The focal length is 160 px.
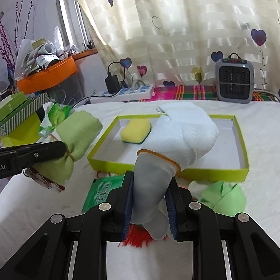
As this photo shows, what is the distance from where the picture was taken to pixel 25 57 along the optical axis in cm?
48.9

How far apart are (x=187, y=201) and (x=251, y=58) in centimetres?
60.0

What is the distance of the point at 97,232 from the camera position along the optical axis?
0.061 metres

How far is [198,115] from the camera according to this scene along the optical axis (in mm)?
115

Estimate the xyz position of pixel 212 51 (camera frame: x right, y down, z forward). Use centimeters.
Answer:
(24.4, -30.2, 44.3)

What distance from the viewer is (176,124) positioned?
0.109m

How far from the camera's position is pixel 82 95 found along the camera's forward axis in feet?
2.449

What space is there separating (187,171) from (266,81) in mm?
538

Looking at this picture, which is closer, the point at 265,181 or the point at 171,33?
the point at 265,181

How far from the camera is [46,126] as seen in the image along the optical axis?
466 millimetres

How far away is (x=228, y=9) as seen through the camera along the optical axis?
32.9 cm

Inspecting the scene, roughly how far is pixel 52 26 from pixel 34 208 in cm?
77.3

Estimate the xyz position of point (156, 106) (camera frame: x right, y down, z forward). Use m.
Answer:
(0.048, -0.099, 0.468)

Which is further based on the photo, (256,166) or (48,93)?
(48,93)

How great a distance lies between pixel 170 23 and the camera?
17.50 inches

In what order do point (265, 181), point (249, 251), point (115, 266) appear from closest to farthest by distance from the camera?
point (249, 251) → point (115, 266) → point (265, 181)

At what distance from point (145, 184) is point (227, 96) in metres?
0.433
